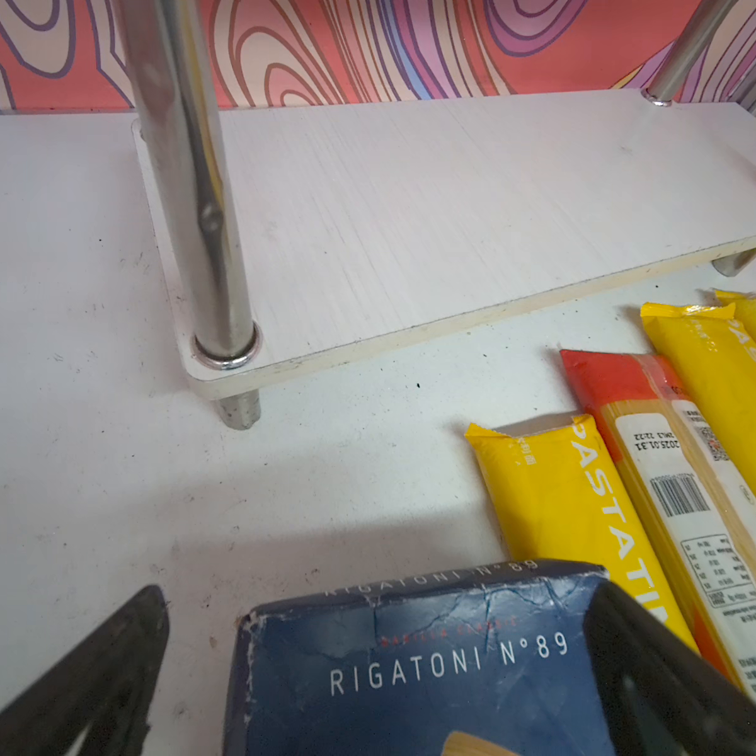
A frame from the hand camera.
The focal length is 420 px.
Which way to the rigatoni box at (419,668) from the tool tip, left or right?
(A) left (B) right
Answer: B
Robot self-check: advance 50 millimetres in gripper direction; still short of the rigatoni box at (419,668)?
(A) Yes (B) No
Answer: B
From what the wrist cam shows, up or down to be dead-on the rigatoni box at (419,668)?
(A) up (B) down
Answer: B
